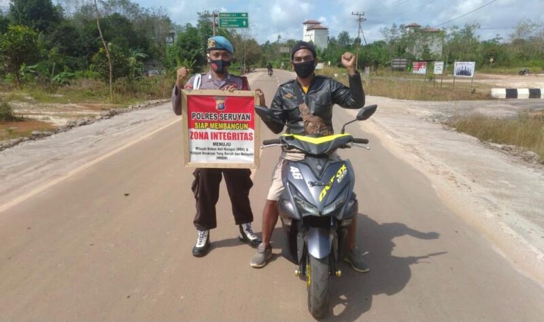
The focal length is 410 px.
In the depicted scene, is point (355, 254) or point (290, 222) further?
point (355, 254)

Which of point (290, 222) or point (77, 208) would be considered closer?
point (290, 222)

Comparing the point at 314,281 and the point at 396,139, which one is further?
the point at 396,139

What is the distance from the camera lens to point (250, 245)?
154 inches

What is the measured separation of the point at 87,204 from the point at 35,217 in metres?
0.58

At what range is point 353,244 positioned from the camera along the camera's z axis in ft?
11.2

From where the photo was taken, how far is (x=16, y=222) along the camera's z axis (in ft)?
14.0

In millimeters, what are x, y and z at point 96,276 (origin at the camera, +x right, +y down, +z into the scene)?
(-1415, 925, 3262)

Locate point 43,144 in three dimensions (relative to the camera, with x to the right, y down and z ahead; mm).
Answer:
(-4845, -346, 8578)

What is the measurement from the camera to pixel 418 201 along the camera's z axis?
5188mm

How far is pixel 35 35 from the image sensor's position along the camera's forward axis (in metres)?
20.6

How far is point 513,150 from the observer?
8.85 metres

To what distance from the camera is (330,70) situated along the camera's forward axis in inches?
2064

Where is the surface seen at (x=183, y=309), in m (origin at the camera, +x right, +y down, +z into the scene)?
(-0.62, 1.04, 2.85)

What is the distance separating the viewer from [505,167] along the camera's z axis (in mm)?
6988

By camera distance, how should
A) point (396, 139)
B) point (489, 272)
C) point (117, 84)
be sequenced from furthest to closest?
1. point (117, 84)
2. point (396, 139)
3. point (489, 272)

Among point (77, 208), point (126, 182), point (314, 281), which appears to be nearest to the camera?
point (314, 281)

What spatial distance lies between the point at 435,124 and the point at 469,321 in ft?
37.5

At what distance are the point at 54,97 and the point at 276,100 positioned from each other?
58.9ft

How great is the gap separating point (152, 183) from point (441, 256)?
3.88 metres

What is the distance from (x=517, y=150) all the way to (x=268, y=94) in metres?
14.7

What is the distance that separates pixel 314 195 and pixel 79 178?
14.8 feet

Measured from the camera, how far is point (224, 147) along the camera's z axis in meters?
3.60
